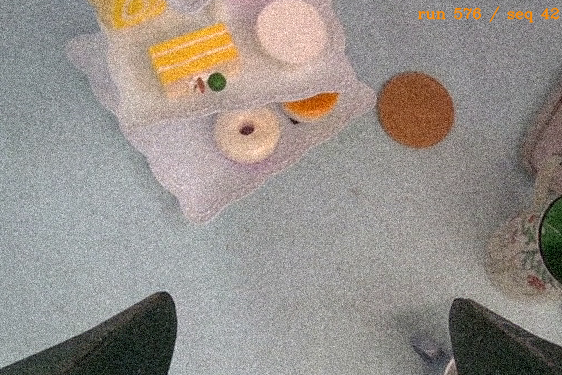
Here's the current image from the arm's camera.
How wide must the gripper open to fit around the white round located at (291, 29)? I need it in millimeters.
Maybe 56mm.

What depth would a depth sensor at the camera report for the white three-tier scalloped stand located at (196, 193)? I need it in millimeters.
I'd estimate 500mm.

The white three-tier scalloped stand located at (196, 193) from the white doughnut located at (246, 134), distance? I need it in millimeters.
Estimated: 82mm.

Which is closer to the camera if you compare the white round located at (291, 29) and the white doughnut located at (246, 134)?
Going with the white round.

